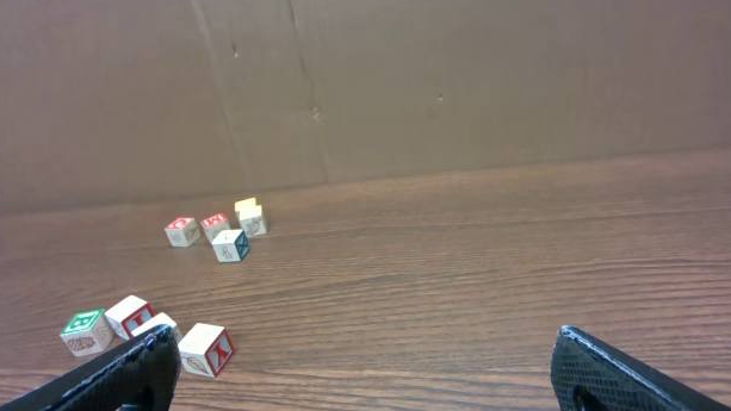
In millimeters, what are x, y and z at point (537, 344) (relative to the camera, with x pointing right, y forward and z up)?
(134, 301, -109)

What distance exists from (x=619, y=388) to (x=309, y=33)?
0.567 meters

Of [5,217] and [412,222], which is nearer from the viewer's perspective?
[412,222]

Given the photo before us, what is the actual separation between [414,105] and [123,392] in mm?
548

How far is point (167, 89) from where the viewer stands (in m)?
0.616

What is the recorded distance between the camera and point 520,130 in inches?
22.58

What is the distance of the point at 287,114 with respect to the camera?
1.997ft

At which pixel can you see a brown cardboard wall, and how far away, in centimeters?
(462,74), 54.7 centimeters

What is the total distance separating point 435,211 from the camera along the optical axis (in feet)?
1.676

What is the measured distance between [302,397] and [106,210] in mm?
617

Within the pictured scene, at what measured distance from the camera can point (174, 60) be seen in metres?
0.591

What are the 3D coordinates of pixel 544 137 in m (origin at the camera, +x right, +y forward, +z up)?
(0.266, 0.574, 0.101)

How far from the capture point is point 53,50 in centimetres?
61.2

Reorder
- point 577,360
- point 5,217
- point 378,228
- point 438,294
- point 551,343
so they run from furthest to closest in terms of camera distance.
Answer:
point 5,217 → point 378,228 → point 438,294 → point 551,343 → point 577,360

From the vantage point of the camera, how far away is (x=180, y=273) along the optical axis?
47.6 cm

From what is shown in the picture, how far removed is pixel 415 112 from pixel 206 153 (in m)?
0.359

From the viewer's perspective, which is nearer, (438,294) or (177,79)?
(438,294)

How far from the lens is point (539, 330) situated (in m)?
0.313
